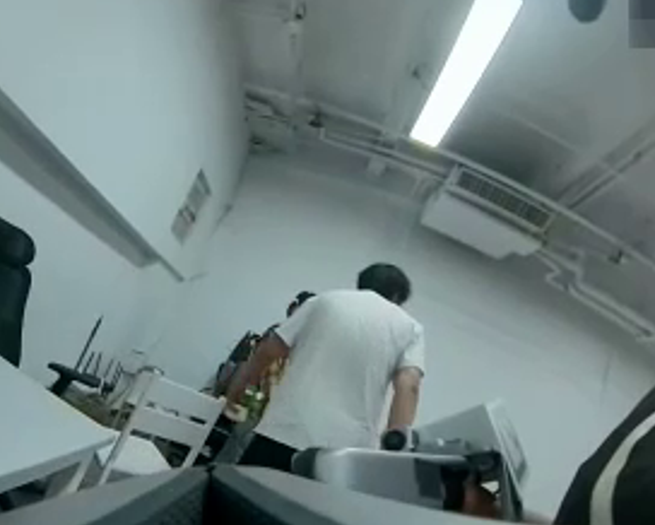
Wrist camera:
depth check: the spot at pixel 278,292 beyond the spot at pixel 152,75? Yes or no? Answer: yes
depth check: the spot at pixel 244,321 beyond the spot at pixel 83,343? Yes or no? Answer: yes
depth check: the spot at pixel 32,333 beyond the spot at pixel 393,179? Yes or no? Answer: no
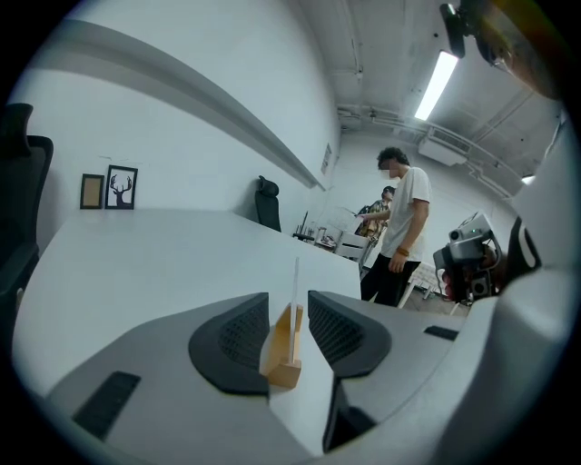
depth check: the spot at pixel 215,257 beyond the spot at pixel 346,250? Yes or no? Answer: no
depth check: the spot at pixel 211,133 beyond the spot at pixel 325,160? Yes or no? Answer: no
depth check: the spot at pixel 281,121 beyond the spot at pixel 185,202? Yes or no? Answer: yes
